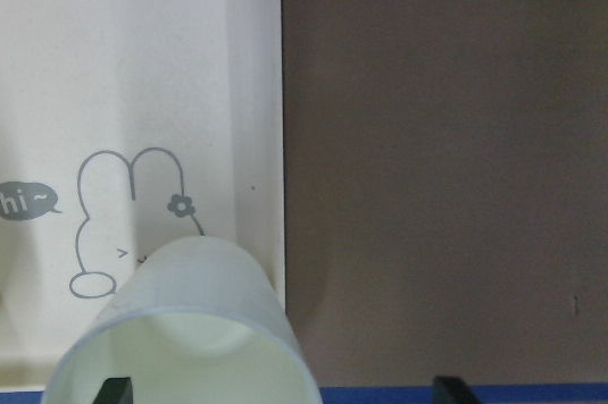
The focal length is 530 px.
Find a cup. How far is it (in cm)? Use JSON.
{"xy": [227, 402], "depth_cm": 19.9}
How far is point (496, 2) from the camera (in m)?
0.19
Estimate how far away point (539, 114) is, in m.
0.20
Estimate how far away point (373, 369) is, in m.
0.24
